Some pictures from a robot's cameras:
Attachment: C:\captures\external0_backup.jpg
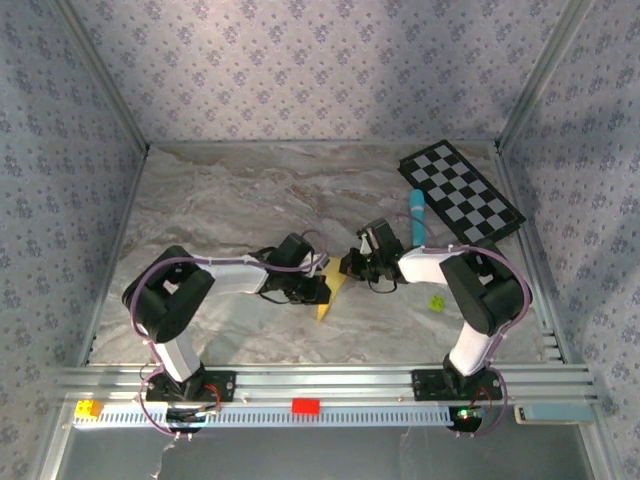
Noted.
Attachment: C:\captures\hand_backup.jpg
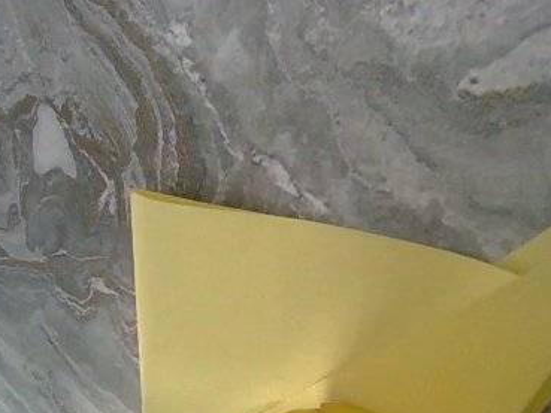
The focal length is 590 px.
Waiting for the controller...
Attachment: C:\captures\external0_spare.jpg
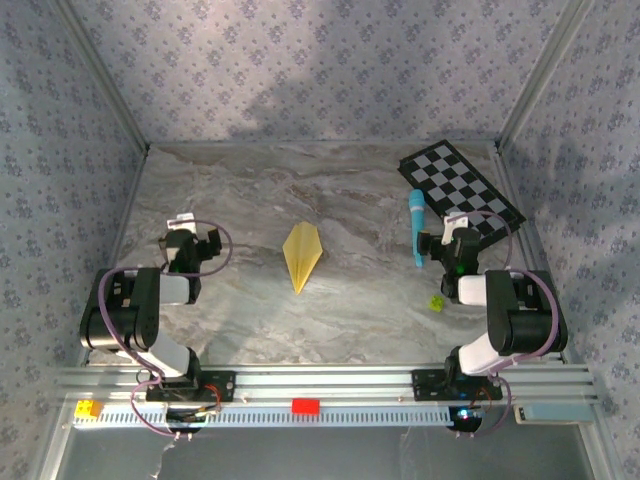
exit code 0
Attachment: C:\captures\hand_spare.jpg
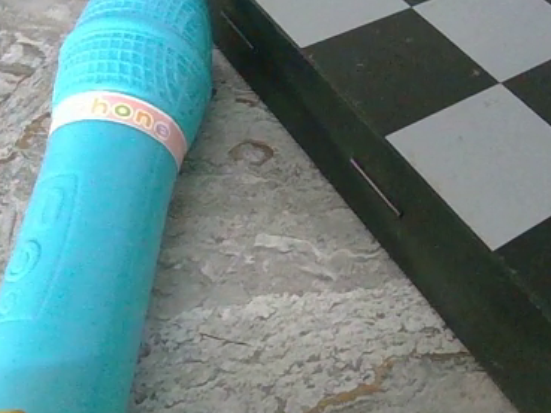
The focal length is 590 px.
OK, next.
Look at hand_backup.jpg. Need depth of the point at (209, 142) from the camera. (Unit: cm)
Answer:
10.5
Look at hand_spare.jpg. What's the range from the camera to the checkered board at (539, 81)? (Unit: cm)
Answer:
15.8
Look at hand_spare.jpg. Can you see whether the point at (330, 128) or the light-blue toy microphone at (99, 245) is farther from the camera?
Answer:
point at (330, 128)
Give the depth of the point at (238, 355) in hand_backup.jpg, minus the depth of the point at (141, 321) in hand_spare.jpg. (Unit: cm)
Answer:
-3.3
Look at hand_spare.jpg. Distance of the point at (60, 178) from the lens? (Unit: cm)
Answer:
14.3
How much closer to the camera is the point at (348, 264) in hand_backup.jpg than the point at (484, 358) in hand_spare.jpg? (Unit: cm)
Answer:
5.8
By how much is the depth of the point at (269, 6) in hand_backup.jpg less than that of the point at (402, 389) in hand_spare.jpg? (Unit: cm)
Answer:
5.6
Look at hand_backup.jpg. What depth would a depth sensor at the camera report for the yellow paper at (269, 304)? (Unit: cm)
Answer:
9.9
